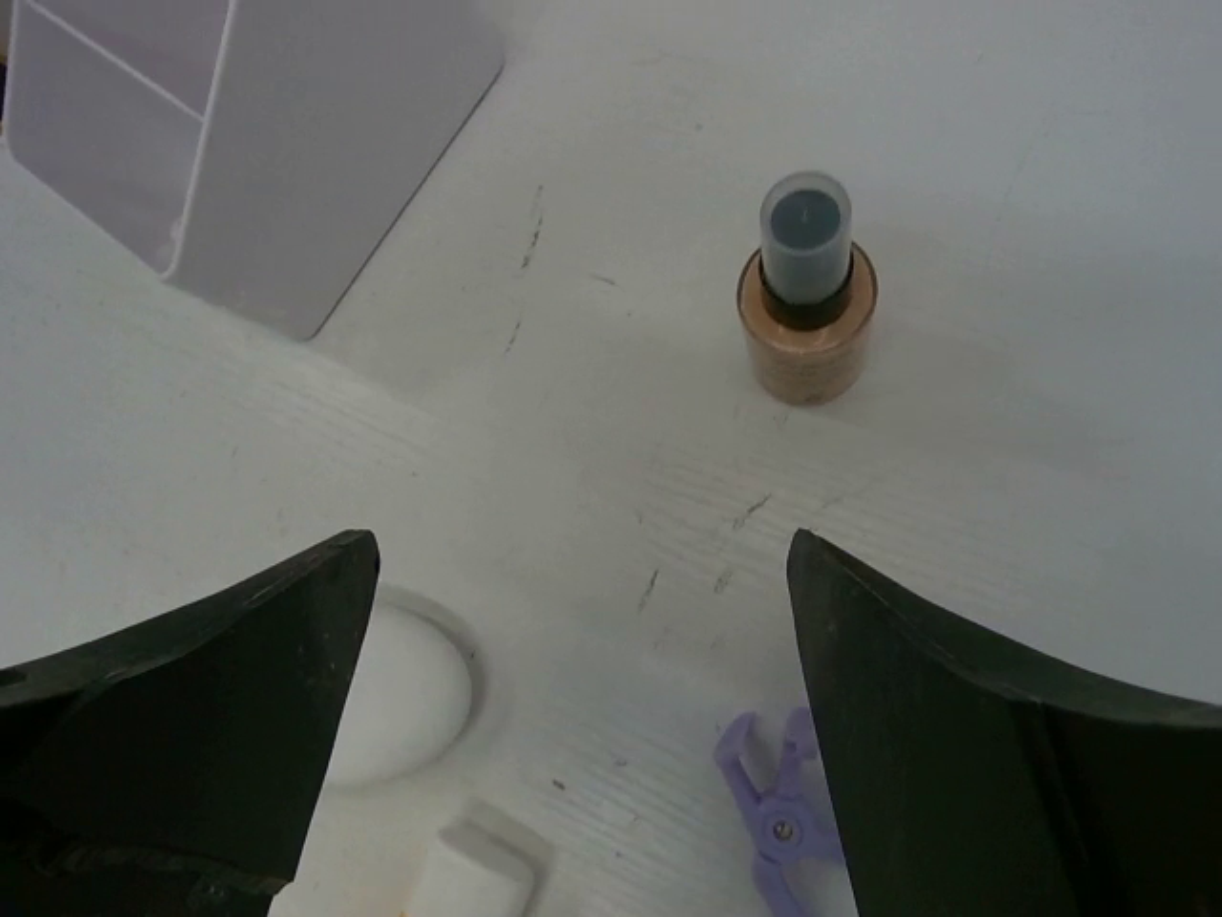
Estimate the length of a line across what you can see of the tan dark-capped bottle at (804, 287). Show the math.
True span ≈ 3.5 cm
Endpoints: (742, 275), (875, 302)
Span in pixels = √((875 - 742)² + (302 - 275)²) = 136 px
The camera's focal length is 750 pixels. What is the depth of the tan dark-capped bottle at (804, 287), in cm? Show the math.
Distance from the camera = focal length × true span / span in pixels = 750 × 3.5 / 136 = 19.3 cm
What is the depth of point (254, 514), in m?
0.290
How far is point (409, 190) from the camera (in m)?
0.291
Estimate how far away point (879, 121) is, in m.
0.254
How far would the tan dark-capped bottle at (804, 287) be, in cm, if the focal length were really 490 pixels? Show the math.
Distance from the camera = focal length × true span / span in pixels = 490 × 3.5 / 136 = 12.6 cm
